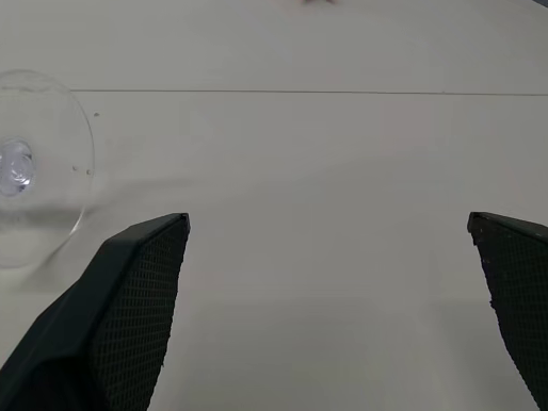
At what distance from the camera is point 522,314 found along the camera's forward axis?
79mm

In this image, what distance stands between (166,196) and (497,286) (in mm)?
162

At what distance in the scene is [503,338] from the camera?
0.281 feet

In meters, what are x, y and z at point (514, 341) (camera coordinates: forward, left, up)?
(0.082, -0.048, -0.027)

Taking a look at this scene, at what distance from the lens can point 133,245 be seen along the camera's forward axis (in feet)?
0.25

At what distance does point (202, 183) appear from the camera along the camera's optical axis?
0.714 ft

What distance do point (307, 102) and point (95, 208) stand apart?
16.0 centimetres

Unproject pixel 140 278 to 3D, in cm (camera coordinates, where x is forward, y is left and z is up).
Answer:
(7.4, 2.3, -1.3)

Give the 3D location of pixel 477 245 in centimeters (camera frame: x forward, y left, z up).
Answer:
(9.8, -4.8, -1.0)

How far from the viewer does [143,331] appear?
0.07 meters

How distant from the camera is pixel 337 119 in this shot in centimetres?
27.4

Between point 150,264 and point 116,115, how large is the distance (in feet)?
0.73

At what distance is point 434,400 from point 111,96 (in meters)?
0.28

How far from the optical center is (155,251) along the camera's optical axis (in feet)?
0.27

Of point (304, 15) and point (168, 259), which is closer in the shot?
point (168, 259)

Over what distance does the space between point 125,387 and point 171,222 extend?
36 millimetres

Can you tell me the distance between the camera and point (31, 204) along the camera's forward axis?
0.635 ft

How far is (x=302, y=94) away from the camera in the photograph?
1.003 ft

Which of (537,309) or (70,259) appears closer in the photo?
(537,309)

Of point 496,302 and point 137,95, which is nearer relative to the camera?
point 496,302

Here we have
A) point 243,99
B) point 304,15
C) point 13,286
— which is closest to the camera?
point 13,286

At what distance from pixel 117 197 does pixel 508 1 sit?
23.33 inches

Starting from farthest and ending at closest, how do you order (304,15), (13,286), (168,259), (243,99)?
1. (304,15)
2. (243,99)
3. (13,286)
4. (168,259)
